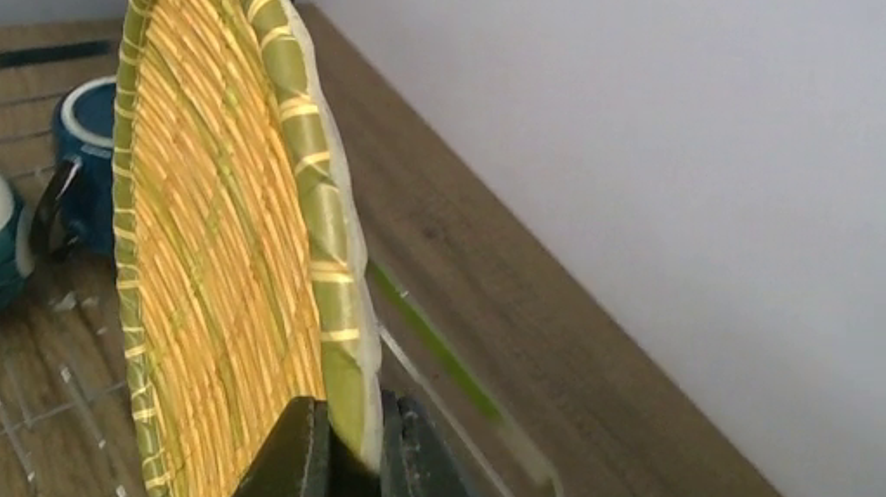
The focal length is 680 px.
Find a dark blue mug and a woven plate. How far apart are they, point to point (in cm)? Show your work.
Dark blue mug: at (78, 193), depth ≈ 40.6 cm
Woven plate: at (240, 250), depth ≈ 15.4 cm
Offset across the image ≈ 13.6 cm
Depth offset = 40.6 − 15.4 = 25.2 cm
Total distance = √(offset across the image² + depth offset²) = √(13.6² + 25.2²) = 28.6 cm
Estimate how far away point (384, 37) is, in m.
0.714
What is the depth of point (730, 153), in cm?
43.2
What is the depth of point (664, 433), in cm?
46.0
